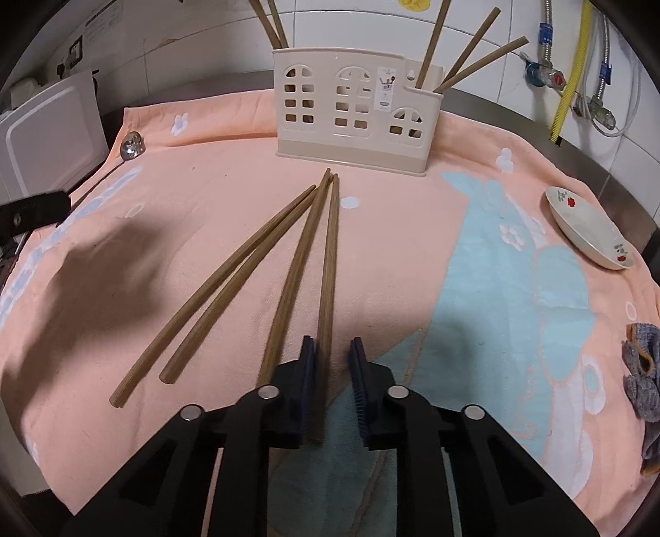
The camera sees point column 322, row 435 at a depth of 9.9 cm.
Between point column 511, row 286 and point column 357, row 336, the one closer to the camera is point column 357, row 336.
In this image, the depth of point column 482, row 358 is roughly 12.4 cm.
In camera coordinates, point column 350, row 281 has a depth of 16.0 cm.
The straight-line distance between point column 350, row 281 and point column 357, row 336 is 3.9 cm.
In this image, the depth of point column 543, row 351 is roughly 12.4 cm.
